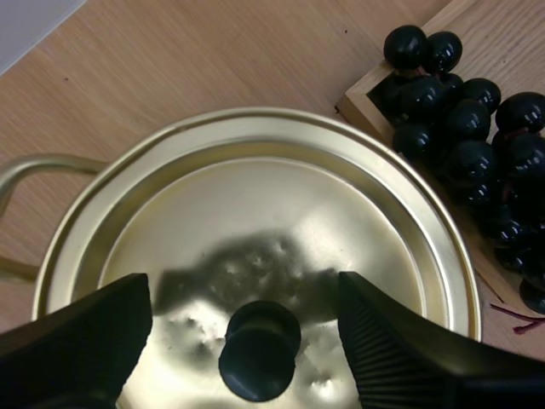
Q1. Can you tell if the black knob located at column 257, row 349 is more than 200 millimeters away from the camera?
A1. No.

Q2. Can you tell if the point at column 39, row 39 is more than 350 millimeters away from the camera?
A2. No.

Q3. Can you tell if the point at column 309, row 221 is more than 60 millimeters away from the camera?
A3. Yes.

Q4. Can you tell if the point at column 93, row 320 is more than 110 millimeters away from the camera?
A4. No.

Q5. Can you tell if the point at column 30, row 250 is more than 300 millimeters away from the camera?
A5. No.

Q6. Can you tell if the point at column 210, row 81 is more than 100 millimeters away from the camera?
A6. Yes.

